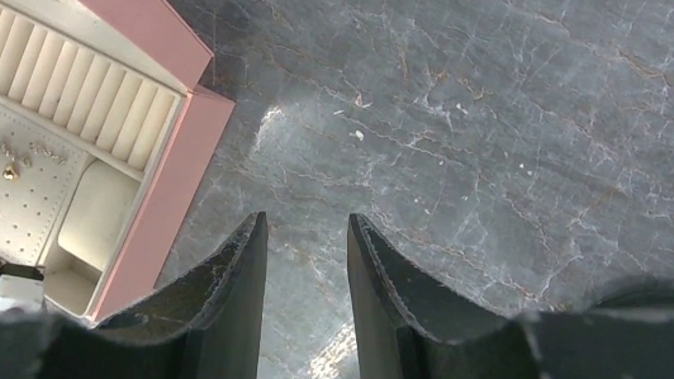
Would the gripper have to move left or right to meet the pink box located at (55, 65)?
left
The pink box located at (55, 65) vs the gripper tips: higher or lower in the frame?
higher
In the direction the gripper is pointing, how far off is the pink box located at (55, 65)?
19.3 cm
